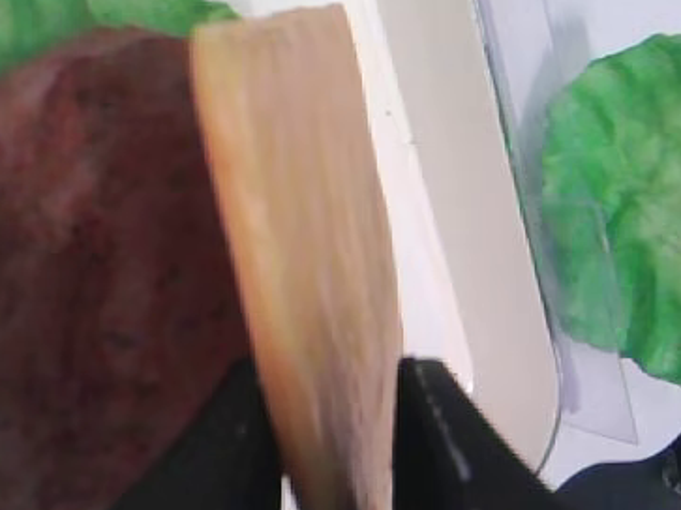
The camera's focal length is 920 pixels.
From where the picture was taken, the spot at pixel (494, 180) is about 9.4 in away.
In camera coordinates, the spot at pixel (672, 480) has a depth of 58.6 in.
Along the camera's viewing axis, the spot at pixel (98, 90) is 5.5 in out.
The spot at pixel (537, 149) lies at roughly 10.5 in from the camera.
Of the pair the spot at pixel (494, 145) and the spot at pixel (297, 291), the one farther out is the spot at pixel (494, 145).
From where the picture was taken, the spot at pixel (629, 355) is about 12.1 in away.
